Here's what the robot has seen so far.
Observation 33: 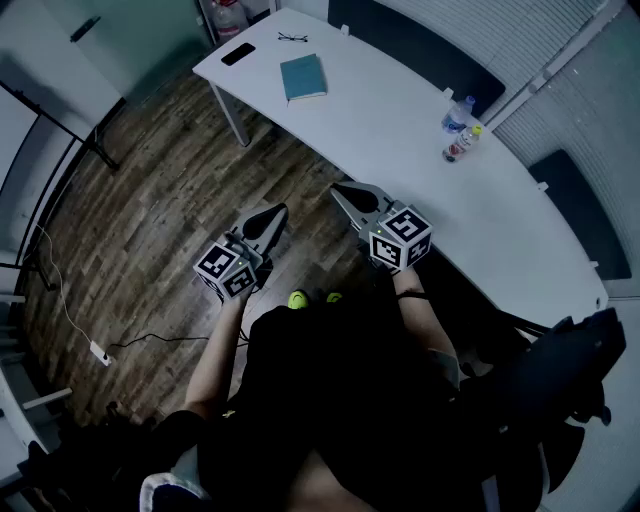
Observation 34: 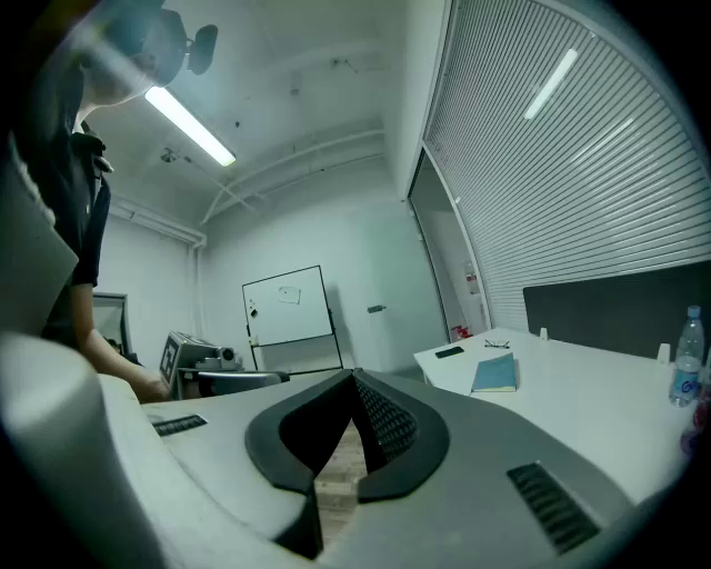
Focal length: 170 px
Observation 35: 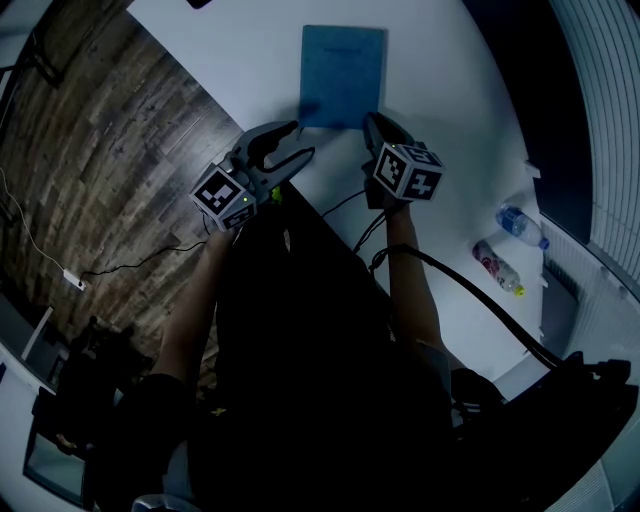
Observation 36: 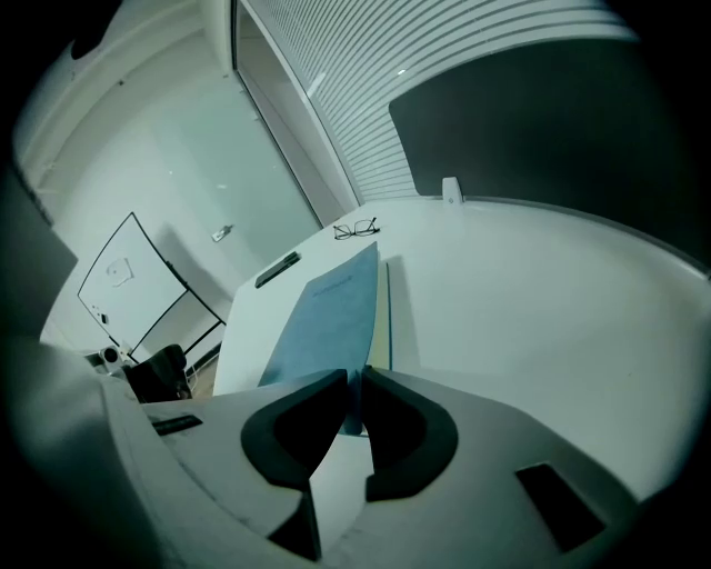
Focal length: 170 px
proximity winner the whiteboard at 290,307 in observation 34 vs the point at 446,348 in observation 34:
The point at 446,348 in observation 34.
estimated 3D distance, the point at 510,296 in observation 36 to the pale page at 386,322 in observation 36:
0.4 ft.
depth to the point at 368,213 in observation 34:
7.0 ft.
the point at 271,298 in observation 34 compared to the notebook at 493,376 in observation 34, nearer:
The notebook at 493,376 in observation 34.
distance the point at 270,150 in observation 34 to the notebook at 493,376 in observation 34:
10.7 ft.
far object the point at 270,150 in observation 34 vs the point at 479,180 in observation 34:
The point at 270,150 in observation 34.
